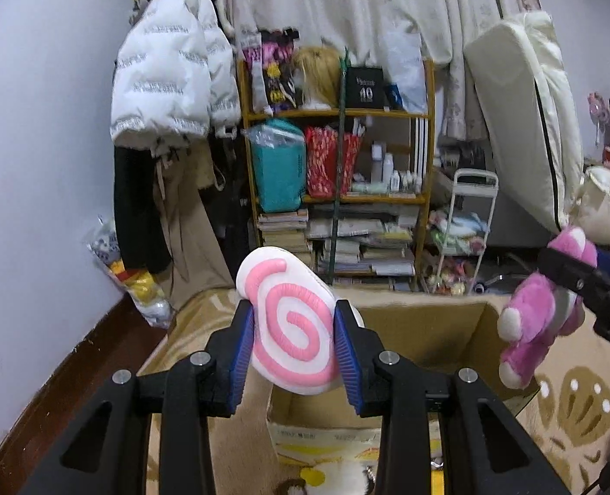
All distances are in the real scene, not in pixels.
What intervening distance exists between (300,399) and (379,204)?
0.887 m

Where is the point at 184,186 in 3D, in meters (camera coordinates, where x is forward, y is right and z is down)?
(0.864, -0.428, -0.217)

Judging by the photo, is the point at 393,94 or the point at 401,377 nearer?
the point at 401,377

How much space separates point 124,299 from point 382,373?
125.7 centimetres

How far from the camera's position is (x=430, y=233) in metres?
0.961

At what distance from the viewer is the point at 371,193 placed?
38.79 inches

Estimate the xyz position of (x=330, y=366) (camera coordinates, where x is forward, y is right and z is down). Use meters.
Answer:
(0.104, 0.011, 0.049)

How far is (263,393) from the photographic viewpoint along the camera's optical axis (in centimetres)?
30.5

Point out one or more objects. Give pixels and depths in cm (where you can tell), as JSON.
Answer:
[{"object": "carpet", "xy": [575, 399]}, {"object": "pink-and-white spiral cushion", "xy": [291, 325], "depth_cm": 10.9}, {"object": "wooden shelf", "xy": [373, 200], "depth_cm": 96.4}, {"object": "cardboard box", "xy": [424, 334], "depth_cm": 28.7}]

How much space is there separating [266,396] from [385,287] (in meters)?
0.905

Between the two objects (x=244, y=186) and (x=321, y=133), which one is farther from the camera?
(x=244, y=186)

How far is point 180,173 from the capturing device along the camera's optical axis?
0.828 metres

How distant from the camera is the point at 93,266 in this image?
80.9cm

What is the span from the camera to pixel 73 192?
68.0 centimetres

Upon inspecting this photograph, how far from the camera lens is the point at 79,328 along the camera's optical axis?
73.9cm

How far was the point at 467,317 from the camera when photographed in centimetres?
27.4

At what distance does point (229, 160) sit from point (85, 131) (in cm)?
63.7

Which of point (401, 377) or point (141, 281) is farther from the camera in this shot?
point (141, 281)
